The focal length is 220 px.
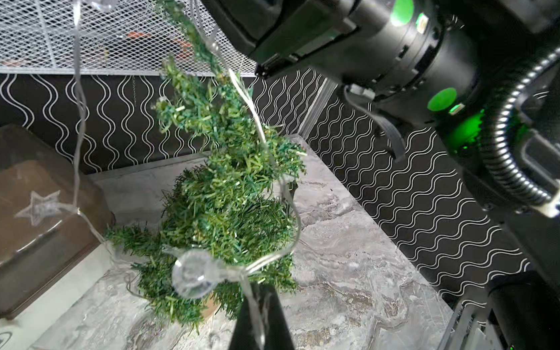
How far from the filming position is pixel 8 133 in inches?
10.41

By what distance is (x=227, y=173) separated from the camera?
17.4 centimetres

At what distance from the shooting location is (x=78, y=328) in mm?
338

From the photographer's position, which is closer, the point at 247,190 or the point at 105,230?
the point at 247,190

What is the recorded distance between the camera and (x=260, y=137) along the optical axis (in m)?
0.175

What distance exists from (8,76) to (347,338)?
2.531 feet

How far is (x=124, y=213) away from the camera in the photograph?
1.542 ft

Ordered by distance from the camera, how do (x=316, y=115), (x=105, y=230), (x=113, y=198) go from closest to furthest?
(x=105, y=230)
(x=113, y=198)
(x=316, y=115)

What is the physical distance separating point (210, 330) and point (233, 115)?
41.1cm

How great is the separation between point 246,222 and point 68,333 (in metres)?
0.353

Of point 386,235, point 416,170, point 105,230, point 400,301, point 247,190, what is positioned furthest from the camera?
point 386,235

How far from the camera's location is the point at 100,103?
1.400ft

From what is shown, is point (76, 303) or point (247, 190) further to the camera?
point (76, 303)

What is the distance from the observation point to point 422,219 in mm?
733

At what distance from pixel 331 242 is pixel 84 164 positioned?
2.147 ft

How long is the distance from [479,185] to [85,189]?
0.390 metres

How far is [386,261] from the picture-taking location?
27.60 inches

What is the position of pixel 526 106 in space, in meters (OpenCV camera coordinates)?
(0.123, -0.032, 0.121)

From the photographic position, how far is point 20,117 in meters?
0.362

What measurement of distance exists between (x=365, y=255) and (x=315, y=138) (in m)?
0.493

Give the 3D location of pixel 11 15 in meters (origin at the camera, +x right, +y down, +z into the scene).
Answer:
(-0.262, -0.145, 0.198)

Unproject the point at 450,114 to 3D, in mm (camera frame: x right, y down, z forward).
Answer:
(98, -33, 136)
